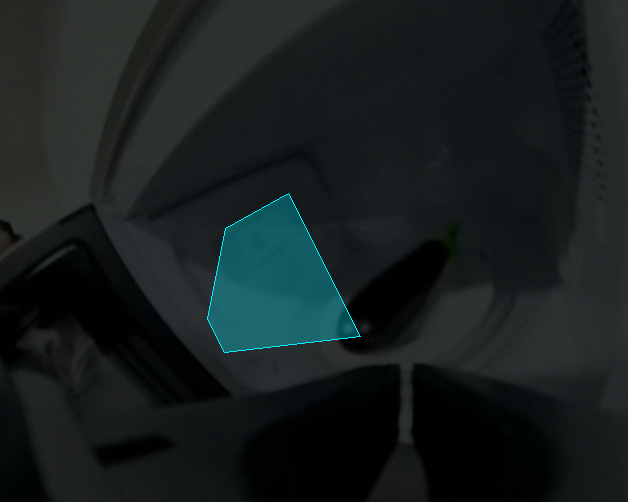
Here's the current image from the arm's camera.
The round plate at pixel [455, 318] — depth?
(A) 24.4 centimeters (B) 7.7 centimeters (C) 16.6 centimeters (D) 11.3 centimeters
C
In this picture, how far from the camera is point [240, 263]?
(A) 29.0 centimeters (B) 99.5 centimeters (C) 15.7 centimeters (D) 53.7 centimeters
A
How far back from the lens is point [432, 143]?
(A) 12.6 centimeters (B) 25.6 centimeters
B
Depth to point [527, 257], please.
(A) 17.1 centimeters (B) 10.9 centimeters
A
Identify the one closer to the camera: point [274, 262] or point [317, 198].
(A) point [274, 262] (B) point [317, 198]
A
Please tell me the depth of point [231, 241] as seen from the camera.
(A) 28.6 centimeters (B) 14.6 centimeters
A
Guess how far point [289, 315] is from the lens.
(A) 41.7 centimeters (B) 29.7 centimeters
B
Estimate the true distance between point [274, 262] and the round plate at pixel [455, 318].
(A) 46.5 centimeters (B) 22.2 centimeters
B
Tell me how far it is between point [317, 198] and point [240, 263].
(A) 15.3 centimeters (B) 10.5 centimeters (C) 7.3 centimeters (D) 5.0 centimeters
A
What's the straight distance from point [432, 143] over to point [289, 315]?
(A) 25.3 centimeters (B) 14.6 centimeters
A
